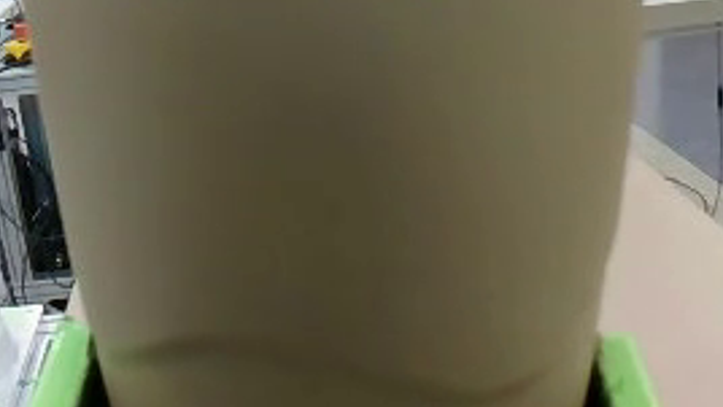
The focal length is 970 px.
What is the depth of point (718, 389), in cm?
59.4
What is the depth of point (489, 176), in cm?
9.4
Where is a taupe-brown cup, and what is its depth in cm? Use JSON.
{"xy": [338, 165], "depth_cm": 9.2}
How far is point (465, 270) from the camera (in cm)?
9.5
